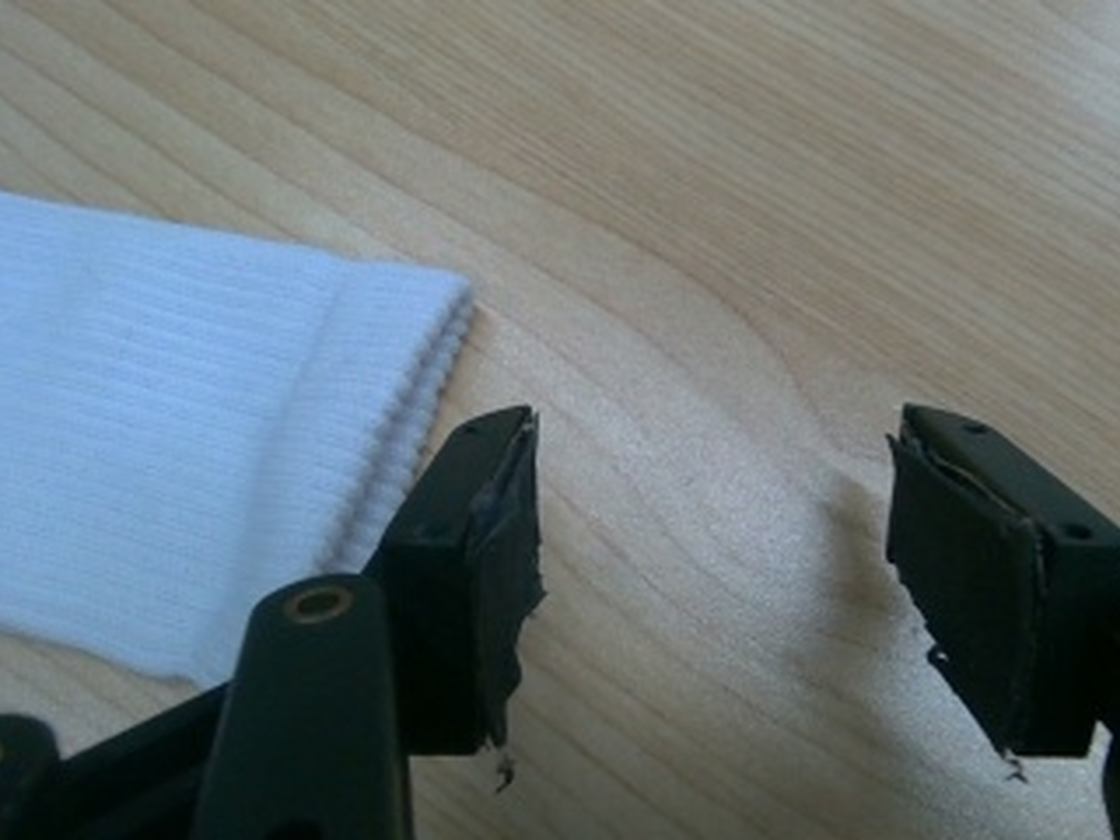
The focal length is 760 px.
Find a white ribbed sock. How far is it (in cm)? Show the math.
Position in the image: (173, 376)
Edges: (83, 644), (188, 230)
Span in pixels = √((188 - 83)² + (644 - 230)²) = 427 px
Physical span ≈ 7.1 cm
Depth = focal length · physical span / span in pixels = 760 · 7.1 / 427 = 12.6 cm
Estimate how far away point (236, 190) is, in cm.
14.2
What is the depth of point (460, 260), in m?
0.136
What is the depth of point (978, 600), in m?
0.077
